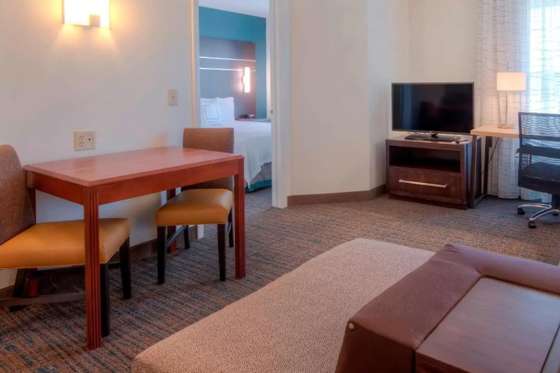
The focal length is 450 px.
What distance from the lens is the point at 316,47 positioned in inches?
168

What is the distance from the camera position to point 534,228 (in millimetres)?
3592

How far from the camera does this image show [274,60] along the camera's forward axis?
13.5ft

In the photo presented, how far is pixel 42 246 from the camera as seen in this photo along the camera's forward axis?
2191 mm

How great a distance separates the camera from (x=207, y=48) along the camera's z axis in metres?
6.71

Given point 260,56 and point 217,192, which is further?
point 260,56

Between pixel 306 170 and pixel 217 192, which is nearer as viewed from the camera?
pixel 217 192

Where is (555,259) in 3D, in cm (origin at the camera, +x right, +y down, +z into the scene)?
(185, 49, 292)

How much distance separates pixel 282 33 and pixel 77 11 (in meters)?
1.90

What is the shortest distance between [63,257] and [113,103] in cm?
118

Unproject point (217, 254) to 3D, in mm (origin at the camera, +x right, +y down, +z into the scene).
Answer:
(-429, 471, 3343)

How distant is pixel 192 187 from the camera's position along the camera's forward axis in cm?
334

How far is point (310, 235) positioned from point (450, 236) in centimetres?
108

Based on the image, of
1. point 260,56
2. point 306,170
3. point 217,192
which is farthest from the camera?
point 260,56

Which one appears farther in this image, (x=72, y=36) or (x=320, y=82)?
(x=320, y=82)

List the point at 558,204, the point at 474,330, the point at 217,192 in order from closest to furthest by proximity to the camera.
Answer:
the point at 474,330 < the point at 217,192 < the point at 558,204

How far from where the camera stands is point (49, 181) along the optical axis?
7.76 feet

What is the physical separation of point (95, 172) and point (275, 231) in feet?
5.56

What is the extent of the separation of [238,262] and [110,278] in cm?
79

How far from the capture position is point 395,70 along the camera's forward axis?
192 inches

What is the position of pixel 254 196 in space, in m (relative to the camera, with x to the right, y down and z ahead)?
(-0.25, 0.10, 4.93)

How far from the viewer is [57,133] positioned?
9.07 ft

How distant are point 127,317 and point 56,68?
146cm
